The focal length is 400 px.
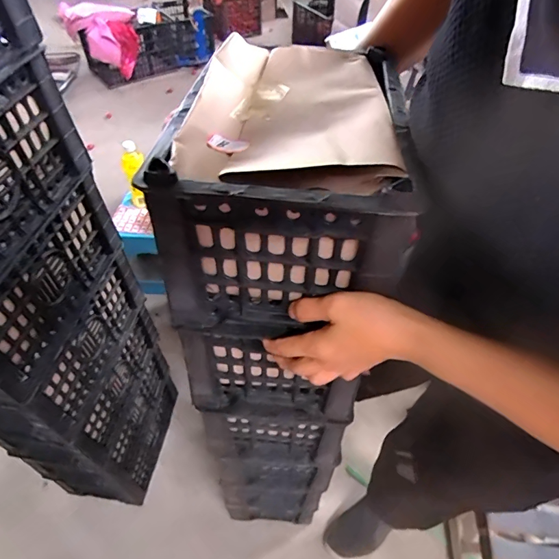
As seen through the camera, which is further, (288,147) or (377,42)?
(377,42)

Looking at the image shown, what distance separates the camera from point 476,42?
0.242 m

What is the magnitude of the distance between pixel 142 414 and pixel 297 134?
0.822 meters

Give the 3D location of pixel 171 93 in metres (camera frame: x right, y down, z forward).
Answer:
(-0.681, -1.173, 2.522)

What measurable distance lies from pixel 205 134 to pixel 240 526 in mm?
956

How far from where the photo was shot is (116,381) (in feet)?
2.608

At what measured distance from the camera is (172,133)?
12.83 inches

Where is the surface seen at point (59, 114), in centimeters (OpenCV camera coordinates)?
(-27.8, -20.8, 50.5)

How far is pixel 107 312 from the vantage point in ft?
2.354

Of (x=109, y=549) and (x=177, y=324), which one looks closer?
(x=177, y=324)

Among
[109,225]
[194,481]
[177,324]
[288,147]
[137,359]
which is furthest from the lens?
[194,481]

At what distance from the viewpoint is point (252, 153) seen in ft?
1.093

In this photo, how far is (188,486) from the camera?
102.2 cm

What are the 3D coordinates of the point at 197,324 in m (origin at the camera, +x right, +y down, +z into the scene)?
(-0.081, 0.044, 0.396)

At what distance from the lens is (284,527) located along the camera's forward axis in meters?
0.966

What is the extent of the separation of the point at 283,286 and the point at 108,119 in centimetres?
230.9

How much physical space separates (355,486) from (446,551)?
24.2 cm

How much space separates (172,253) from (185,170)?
0.224ft

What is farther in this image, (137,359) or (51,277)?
(137,359)

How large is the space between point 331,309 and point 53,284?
432 mm

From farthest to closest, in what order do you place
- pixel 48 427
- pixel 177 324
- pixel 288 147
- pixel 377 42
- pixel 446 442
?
pixel 48 427 > pixel 446 442 > pixel 377 42 > pixel 177 324 > pixel 288 147

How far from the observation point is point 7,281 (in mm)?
469

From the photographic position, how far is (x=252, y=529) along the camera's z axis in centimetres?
96.2
